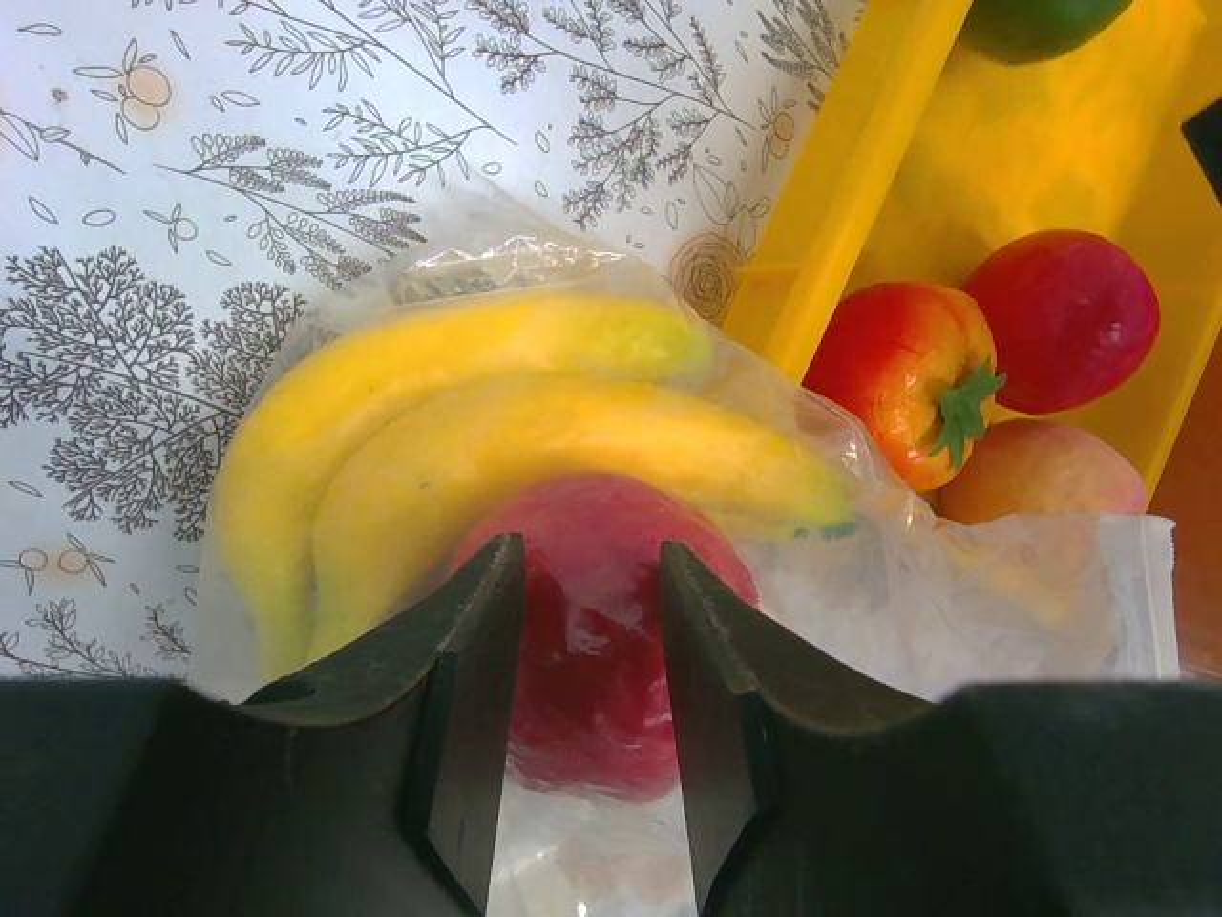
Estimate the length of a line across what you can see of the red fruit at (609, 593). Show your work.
Real size: about 6.9 cm
Opposite edges: (575, 475), (666, 791)
Size in pixels = sqrt((666 - 575)^2 + (791 - 475)^2) = 329 px
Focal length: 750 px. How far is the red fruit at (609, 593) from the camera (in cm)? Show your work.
Depth = focal length * real size / size in pixels = 750 * 6.9 / 329 = 15.7 cm
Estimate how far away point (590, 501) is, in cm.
16.2
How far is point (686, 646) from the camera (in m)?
0.096
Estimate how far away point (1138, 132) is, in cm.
40.9
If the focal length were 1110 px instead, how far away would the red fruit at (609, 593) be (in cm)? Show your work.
Depth = focal length * real size / size in pixels = 1110 * 6.9 / 329 = 23.3 cm
